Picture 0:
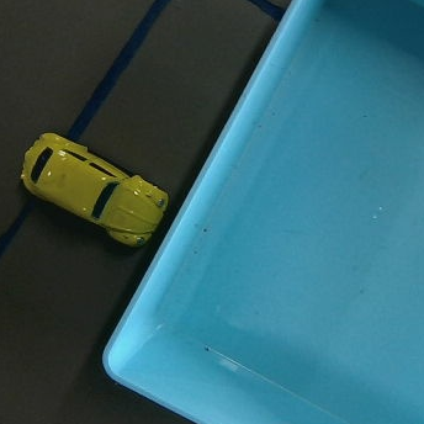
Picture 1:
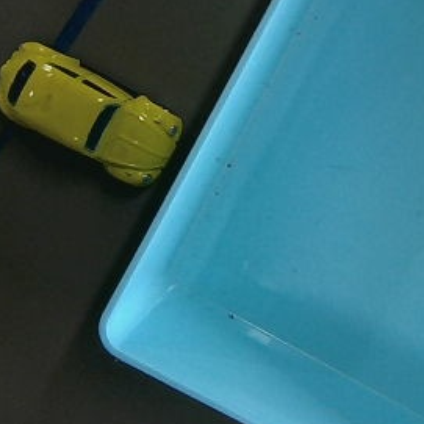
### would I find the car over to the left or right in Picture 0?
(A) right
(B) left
(B) left

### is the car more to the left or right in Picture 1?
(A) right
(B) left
(B) left

